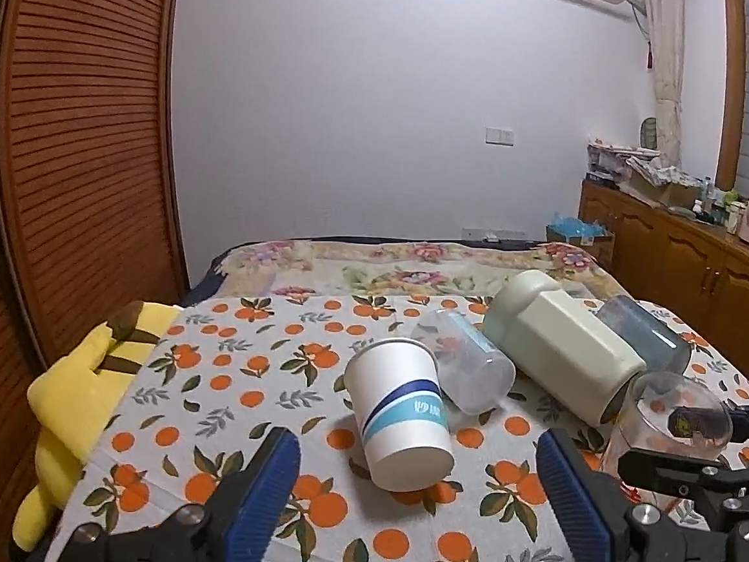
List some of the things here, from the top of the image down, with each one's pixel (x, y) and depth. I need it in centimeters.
- cardboard box: [670, 194], 155.0 cm
- blue plastic bag: [569, 227], 201.4 cm
- cardboard box: [601, 248], 193.9 cm
- wooden cabinet: [638, 254], 177.2 cm
- wooden cabinet: [689, 261], 142.9 cm
- floral blanket: [304, 268], 119.1 cm
- clear plastic container: [661, 348], 32.3 cm
- clear plastic container: [472, 371], 29.0 cm
- white paper cup: [391, 384], 24.5 cm

